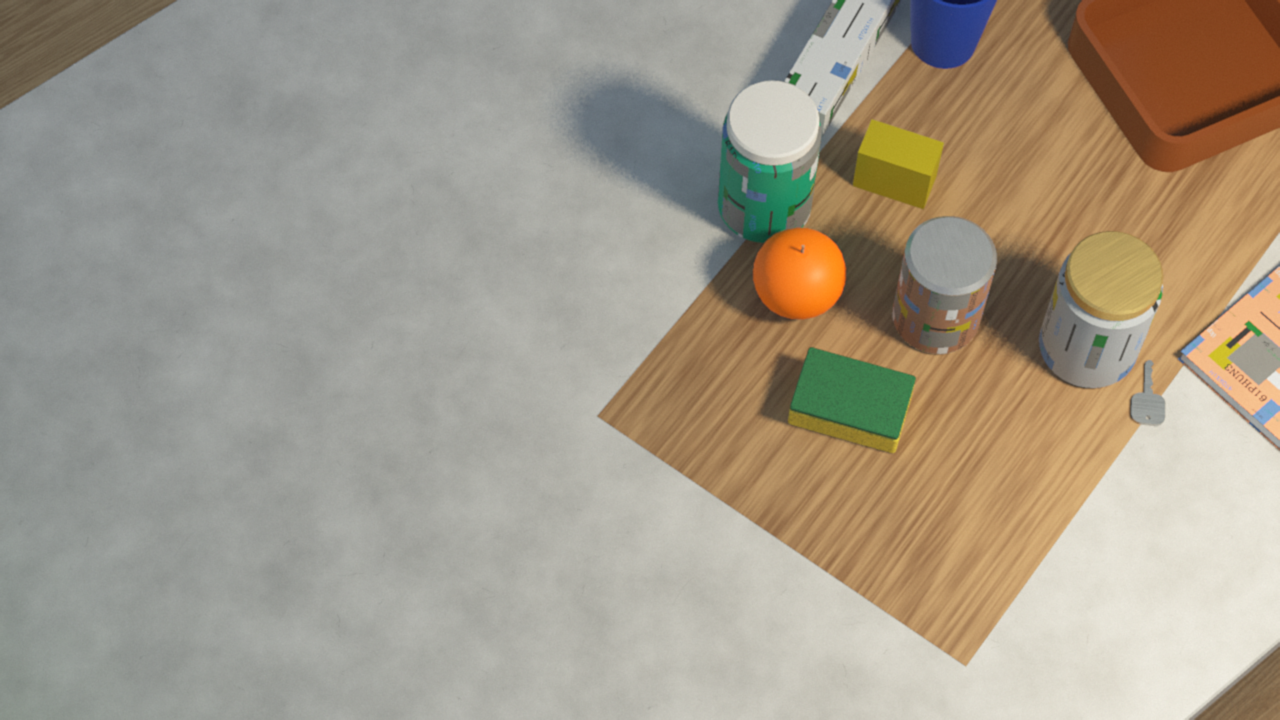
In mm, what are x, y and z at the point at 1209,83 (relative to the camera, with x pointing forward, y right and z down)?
(2118, 508, -247)

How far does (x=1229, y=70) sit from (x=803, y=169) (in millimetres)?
444

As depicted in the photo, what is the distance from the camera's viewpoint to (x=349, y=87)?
2.114m

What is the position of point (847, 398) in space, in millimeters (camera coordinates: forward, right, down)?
(1938, 169, 31)

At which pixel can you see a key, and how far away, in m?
[1148,402], 1.970 m

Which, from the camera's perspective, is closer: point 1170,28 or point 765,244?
point 765,244

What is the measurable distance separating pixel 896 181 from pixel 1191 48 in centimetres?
31.9

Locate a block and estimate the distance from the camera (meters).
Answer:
(897, 164), 2.015 meters

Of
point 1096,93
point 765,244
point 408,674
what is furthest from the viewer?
point 1096,93

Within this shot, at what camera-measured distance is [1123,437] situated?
1959mm

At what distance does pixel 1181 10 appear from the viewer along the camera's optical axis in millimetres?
2154

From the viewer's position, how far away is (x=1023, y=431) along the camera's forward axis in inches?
77.22

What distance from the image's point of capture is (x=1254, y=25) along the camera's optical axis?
214.7 cm

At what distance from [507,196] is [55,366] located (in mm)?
409

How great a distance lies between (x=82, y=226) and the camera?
6.714 feet

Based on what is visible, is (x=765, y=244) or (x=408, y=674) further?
(x=765, y=244)

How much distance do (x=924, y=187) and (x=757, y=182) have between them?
16.6 cm

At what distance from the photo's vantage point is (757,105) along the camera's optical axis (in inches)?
76.42

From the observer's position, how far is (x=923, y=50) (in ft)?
6.929
